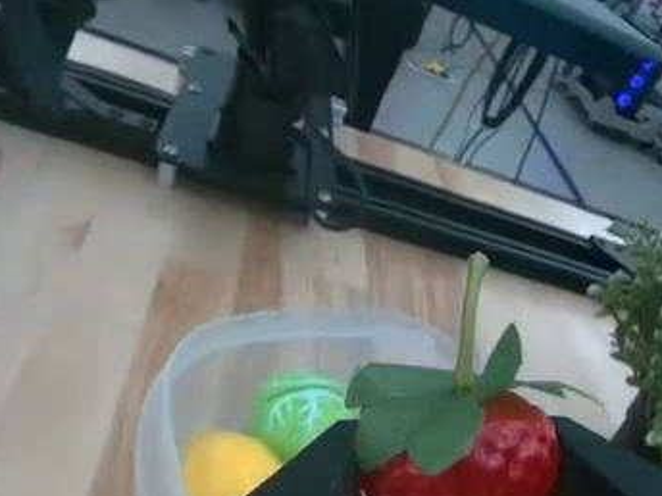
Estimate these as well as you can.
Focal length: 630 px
Question: The container at (243, 348) is the destination. Which way should the toy strawberry at (457, 443) be pushed: left or right?
Answer: left

Question: quick depth q: does the toy strawberry at (457, 443) need to go farther from the cam or closer to the cam to get to the container at (243, 348)?
Answer: farther

Question: Which side of the yellow lemon at (229, 464) are the jaws on in the picture, left or right?
Answer: right

Question: Would you say the yellow lemon at (229, 464) is farther from the viewer than the toy strawberry at (457, 443), or closer to the viewer?
Answer: farther

